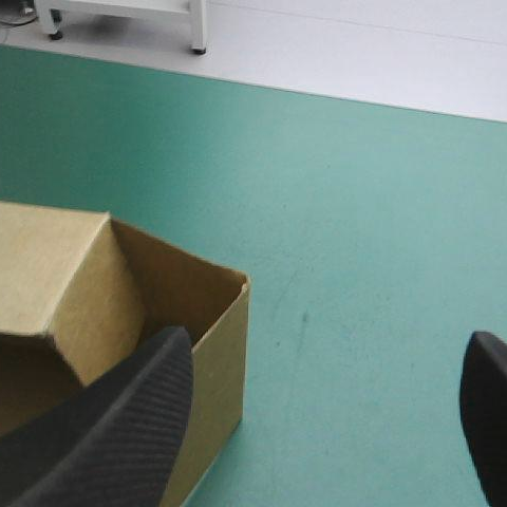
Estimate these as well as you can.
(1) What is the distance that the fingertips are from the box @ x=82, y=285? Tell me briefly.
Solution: About 24.0 cm from the box @ x=82, y=285.
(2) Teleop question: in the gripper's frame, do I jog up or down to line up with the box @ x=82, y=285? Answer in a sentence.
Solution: Go down.
